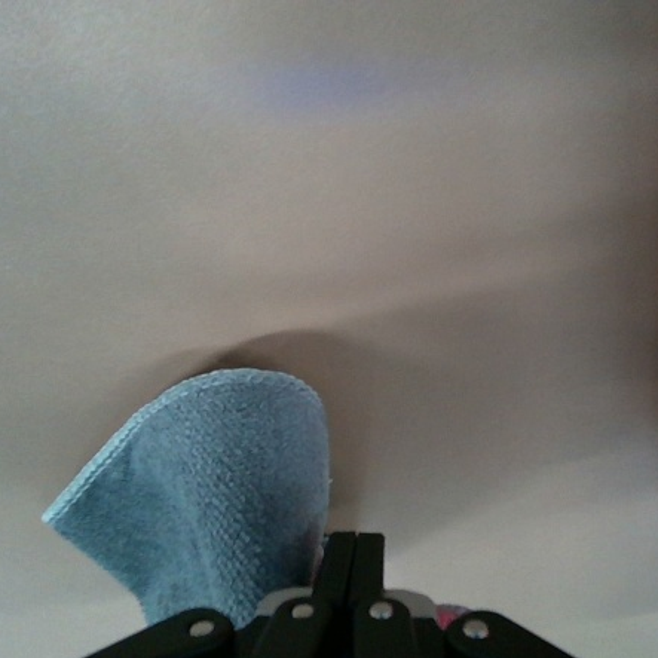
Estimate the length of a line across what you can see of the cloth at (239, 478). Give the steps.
Physical size ≈ 9.6 cm
Edge pixels: (132, 592), (319, 396)
Size in pixels = √((319 - 132)² + (592 - 396)²) = 271 px
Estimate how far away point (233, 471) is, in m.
0.170
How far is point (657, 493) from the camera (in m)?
0.270
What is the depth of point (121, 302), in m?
0.191
